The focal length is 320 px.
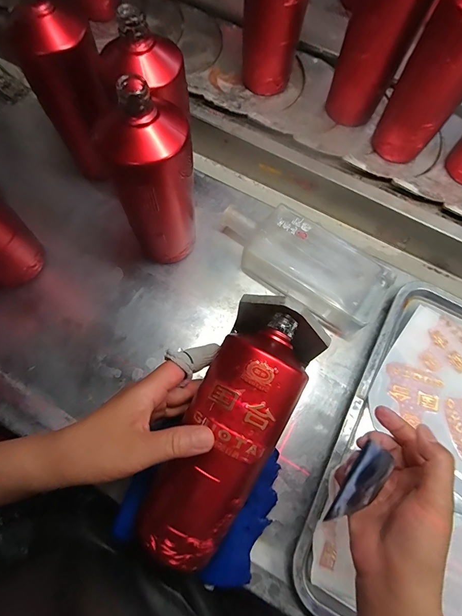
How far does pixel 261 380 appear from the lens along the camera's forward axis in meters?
0.250

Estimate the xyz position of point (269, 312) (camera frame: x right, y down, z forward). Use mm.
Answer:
(36, 5, 298)

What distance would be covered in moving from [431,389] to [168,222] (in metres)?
0.365

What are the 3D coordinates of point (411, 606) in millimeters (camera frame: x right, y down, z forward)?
(119, 197, 211)

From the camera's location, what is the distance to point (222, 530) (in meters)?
0.257

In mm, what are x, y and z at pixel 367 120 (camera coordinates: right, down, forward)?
(208, -286, 500)

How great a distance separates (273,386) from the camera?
0.252 meters

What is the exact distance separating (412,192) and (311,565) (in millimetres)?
474

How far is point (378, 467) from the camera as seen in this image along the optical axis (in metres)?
0.271

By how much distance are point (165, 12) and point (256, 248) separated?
48.9 cm

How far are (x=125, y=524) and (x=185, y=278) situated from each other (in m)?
0.279

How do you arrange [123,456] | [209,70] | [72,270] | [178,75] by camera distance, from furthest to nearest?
[209,70] > [72,270] > [178,75] > [123,456]

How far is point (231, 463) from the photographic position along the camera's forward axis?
0.862ft

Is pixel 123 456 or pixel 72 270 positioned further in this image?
pixel 72 270

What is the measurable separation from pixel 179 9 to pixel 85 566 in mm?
800

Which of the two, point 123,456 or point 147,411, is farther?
point 147,411

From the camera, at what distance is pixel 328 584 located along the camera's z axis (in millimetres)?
315

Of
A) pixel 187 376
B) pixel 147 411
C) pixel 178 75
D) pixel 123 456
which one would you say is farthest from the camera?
pixel 178 75

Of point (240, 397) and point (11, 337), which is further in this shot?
point (11, 337)

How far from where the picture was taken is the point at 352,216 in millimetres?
494

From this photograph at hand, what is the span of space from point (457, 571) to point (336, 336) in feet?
0.858

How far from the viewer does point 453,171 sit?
18.54 inches

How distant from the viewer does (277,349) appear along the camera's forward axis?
11.36 inches
